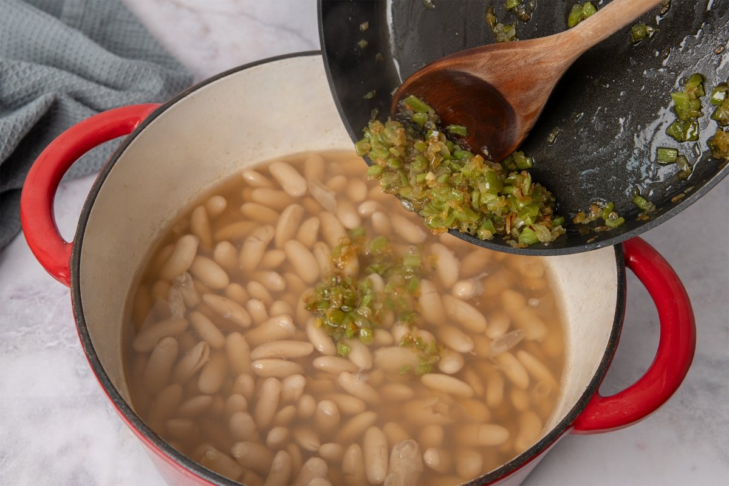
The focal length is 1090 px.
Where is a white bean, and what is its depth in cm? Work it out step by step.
Position in the image: (282, 350)
Edge pixels: (251, 353), (313, 347)
Apparent size = √((313 - 251)² + (353 - 347)²) = 62 px
Physical size ≈ 2.8 cm
Distance = focal length × physical size / apparent size = 1090 × 2.8 / 62 = 49.2 cm
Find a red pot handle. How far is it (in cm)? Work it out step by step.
Position in the image: (666, 354)
Edge pixels: (626, 426), (670, 265)
Apparent size = √((670 - 626)² + (426 - 265)²) = 167 px
Physical size ≈ 6.5 cm
Distance = focal length × physical size / apparent size = 1090 × 6.5 / 167 = 42.4 cm
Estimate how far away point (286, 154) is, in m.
0.58
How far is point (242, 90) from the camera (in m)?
0.54
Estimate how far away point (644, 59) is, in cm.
42.7
